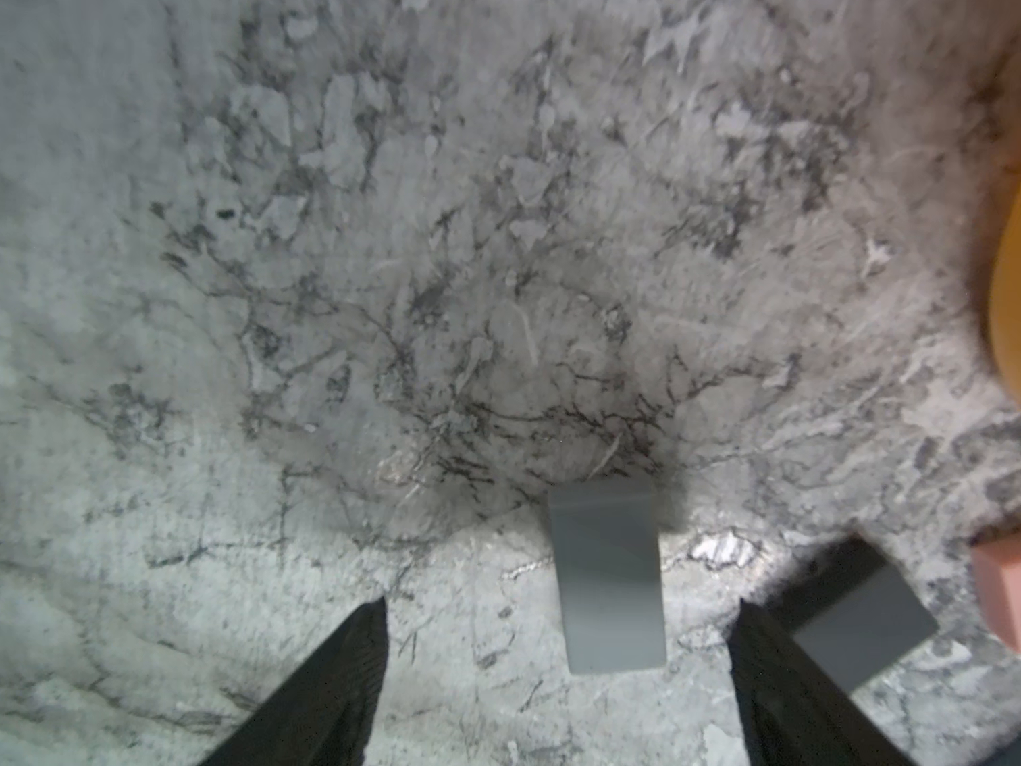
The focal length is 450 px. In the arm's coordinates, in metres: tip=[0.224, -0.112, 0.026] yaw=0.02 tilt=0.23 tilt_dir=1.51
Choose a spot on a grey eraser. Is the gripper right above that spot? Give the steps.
Grey eraser: pixel (607, 578)
Going straight down, the gripper lands at: (549, 596)
Gap right in the image ≈ 0.013 m
Gap up in the image ≈ 0.005 m
Image right, in the arm's axes = (cos(yaw), sin(yaw)) = (cos(0.02), sin(0.02)) = (1.000, 0.020)
Image up, in the arm's axes = (-sin(yaw), cos(yaw)) = (-0.020, 1.000)
Move = gap right × image right + gap up × image up = 0.013 × (1.000, 0.020) + 0.005 × (-0.020, 1.000) = (0.013, 0.005) m
Target = tip + move = (0.224, -0.112) + (0.013, 0.005) = (0.237, -0.107) m
Length of the move = √(0.013² + 0.005²) = 0.014 m
Lined up (within 0.02 m)? 0.014 < 0.02, so yes
